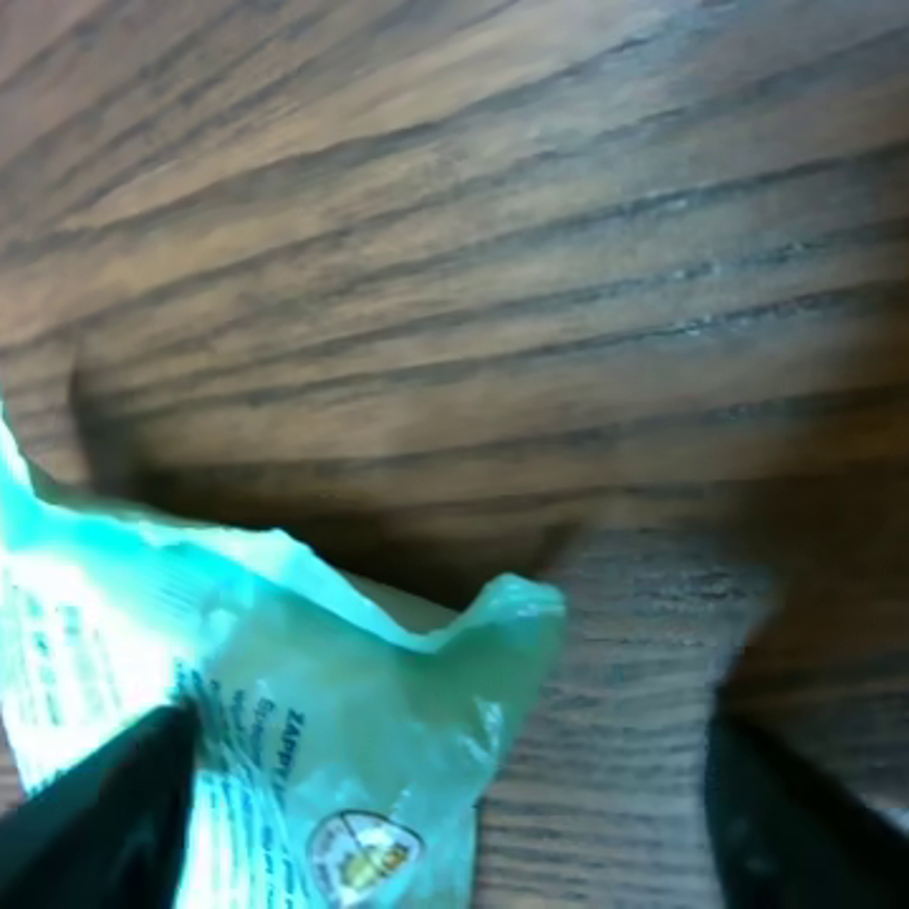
In the tool frame, the teal pouch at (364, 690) is offset from the fingertips by 0.4 inches to the left, 0.5 inches up and 0.2 inches back.
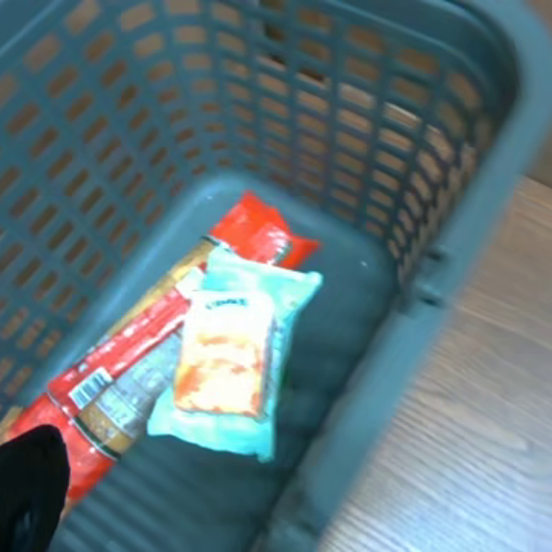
In the tool frame, the basket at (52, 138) is offset from the fingertips by 7.0 inches to the left, 0.4 inches up and 10.6 inches forward.
